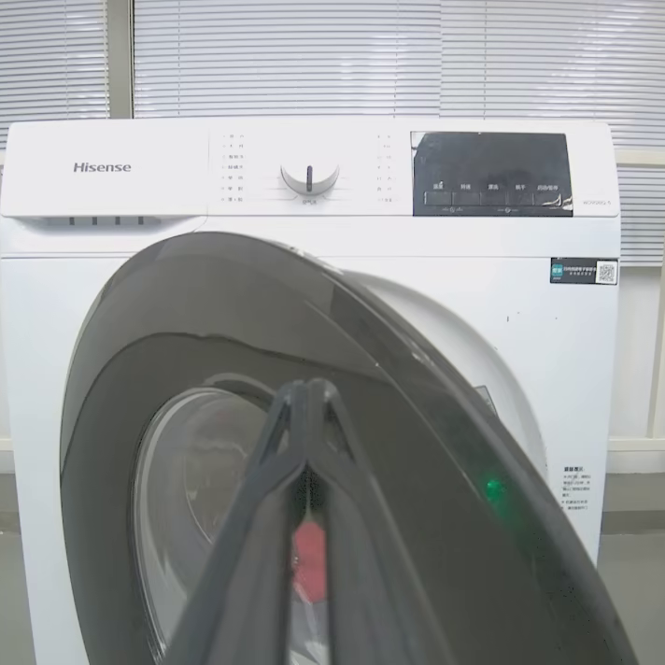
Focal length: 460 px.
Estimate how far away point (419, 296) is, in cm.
42.9
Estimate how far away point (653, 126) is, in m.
1.241
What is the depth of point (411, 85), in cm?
121.3
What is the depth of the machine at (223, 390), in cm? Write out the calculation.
Actual size ≈ 59.1 cm
Opposite edges: (8, 392), (610, 388)
Size in pixels = √((610 − 8)² + (392 − 388)²) = 602 px
Distance from the camera = focal length × actual size / size in pixels = 460 × 59.1 / 602 = 45.2 cm
